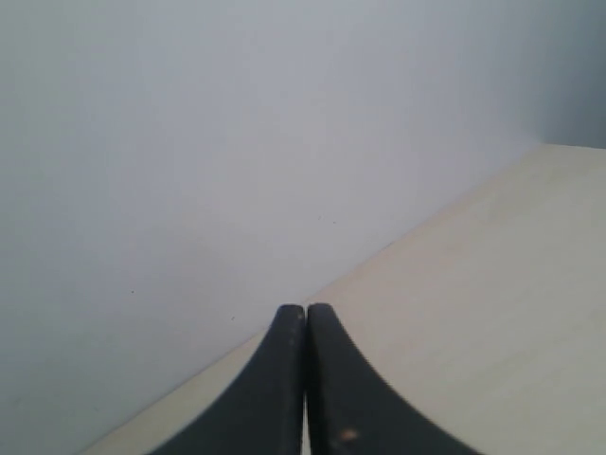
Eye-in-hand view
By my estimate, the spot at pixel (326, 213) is 601 mm from the camera.
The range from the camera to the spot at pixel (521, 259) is 483 mm.
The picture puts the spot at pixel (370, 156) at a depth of 587 mm.
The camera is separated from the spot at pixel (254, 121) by 532 mm.
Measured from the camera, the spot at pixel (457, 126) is 603 mm away.
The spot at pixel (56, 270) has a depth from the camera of 543 mm.
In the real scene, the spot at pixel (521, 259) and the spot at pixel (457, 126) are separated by 199 mm, point to point.
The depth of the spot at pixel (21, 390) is 591 mm.
